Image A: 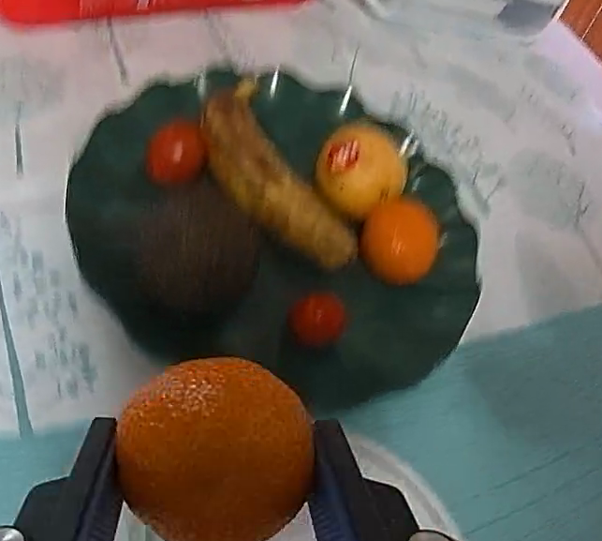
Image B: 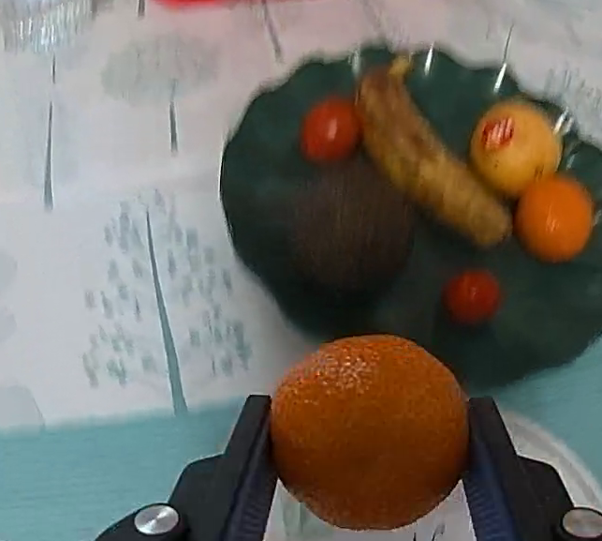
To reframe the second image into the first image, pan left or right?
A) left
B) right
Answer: B
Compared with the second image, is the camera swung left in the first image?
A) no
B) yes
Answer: A
